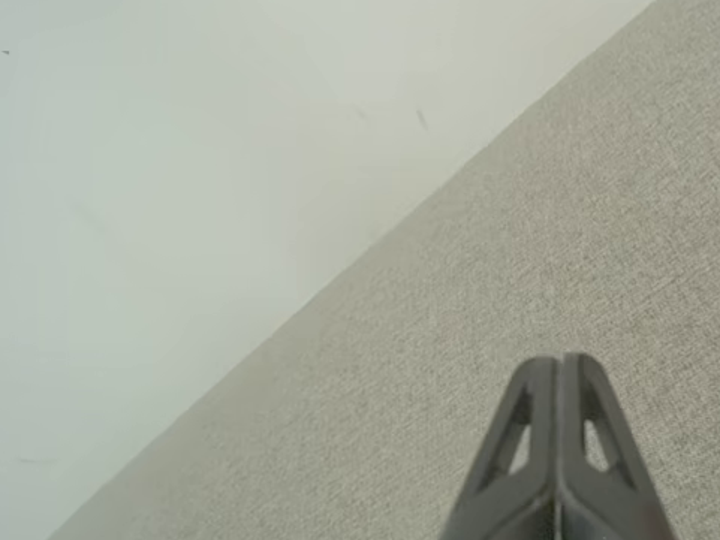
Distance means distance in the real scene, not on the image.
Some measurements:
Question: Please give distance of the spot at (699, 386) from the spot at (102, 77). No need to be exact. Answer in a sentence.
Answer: The vector from the spot at (699, 386) to the spot at (102, 77) has a length of 57 centimetres.

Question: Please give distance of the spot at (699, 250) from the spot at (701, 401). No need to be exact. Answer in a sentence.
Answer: The vector from the spot at (699, 250) to the spot at (701, 401) has a length of 6 centimetres.

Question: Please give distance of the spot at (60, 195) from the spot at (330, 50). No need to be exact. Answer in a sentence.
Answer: The vector from the spot at (60, 195) to the spot at (330, 50) has a length of 26 centimetres.

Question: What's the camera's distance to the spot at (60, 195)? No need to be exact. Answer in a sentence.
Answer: The camera depth at the spot at (60, 195) is 71 centimetres.

